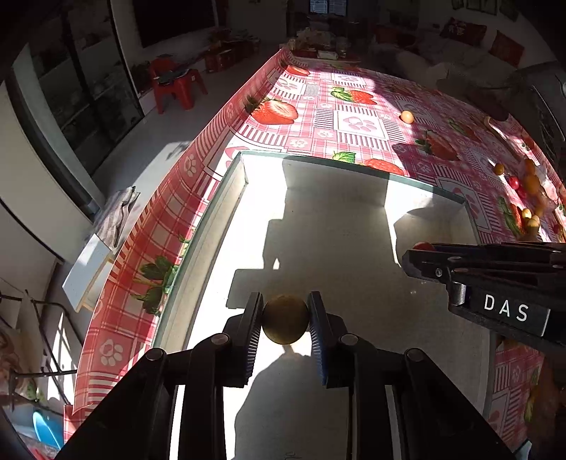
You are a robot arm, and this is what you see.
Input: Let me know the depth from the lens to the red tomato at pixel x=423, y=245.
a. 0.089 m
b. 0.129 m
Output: b
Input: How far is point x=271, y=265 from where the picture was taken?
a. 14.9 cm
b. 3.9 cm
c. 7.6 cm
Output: a
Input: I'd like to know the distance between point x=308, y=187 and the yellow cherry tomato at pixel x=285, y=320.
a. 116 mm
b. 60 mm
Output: a
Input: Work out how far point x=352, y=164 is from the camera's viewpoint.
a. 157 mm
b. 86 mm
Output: a
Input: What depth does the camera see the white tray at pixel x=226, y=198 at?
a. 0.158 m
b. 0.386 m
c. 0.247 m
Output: a
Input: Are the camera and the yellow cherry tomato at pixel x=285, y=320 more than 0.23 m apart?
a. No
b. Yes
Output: a
